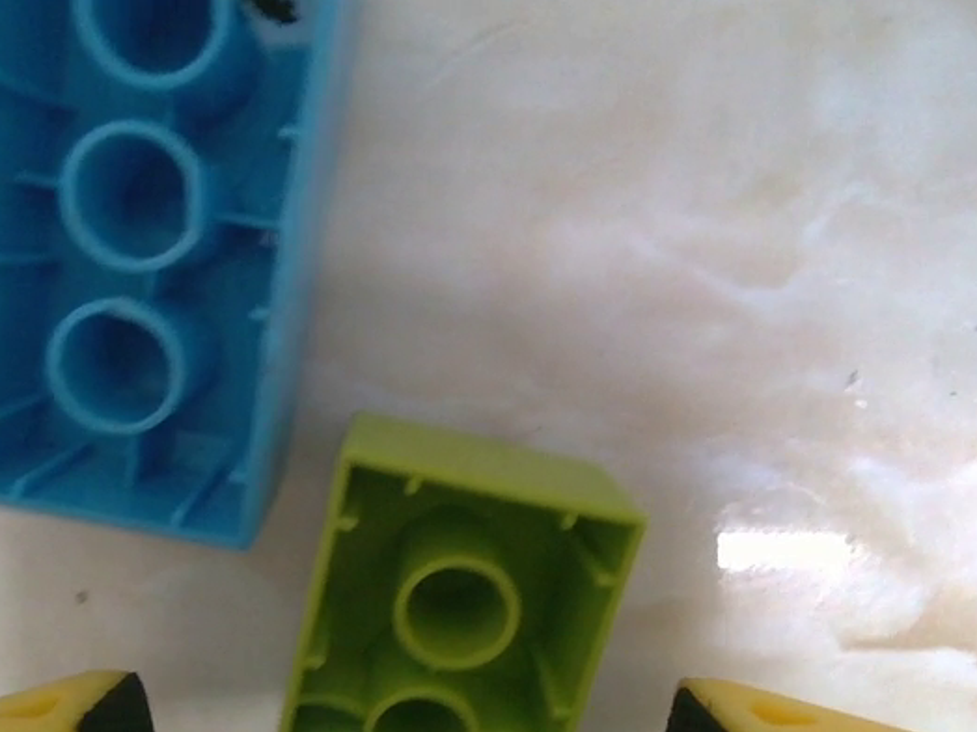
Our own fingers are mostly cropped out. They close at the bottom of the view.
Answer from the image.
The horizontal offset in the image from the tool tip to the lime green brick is 7 millimetres to the right.
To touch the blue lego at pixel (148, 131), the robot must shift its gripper 23 millimetres to the left, 68 millimetres up and 1 millimetre forward.
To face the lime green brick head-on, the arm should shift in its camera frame up.
